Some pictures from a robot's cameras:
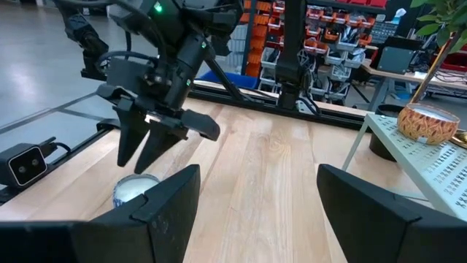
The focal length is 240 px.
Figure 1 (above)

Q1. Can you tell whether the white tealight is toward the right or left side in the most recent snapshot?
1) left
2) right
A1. 1) left

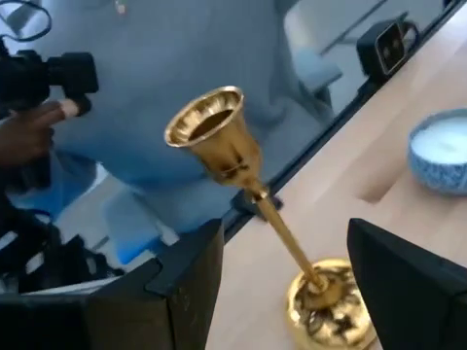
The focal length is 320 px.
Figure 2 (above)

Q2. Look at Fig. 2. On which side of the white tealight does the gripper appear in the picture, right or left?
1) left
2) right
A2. 1) left

